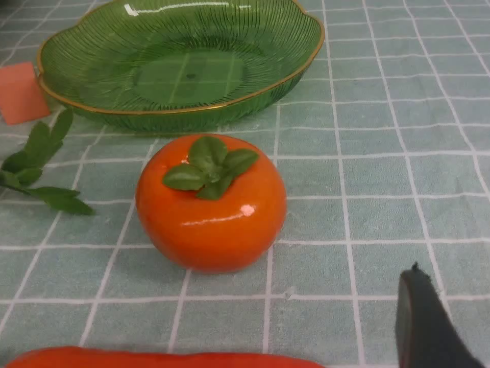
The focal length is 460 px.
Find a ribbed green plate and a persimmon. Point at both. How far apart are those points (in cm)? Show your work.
Ribbed green plate: at (164, 65), depth: about 46.9 cm
Persimmon: at (211, 201), depth: about 24.2 cm
Gap in the image plane: about 15.7 cm
Depth gap = 46.9 - 24.2 = 22.7 cm
Total distance = sqrt(gap in the image plane^2 + depth gap^2) = sqrt(15.7^2 + 22.7^2) = 27.6 cm
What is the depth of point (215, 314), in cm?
25.8
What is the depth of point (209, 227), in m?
0.24
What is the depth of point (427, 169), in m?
0.34
